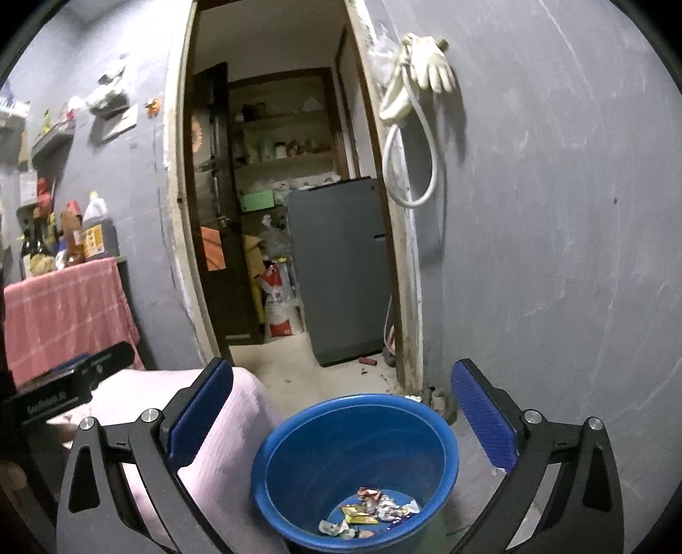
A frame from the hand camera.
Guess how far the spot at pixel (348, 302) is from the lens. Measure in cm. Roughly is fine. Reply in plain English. Maybe 122 centimeters.
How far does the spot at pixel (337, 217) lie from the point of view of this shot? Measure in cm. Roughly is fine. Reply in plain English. 113 centimeters from the camera.
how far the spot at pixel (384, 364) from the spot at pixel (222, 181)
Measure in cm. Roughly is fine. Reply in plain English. Just about 143 centimeters.
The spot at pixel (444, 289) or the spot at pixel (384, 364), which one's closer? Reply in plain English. The closer one is the spot at pixel (444, 289).
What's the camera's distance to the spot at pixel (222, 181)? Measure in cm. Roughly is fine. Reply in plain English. 145 centimeters, roughly.
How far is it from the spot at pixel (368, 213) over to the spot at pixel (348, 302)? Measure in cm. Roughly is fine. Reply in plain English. It comes to 42 centimeters.
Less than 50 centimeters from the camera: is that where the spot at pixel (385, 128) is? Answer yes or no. no
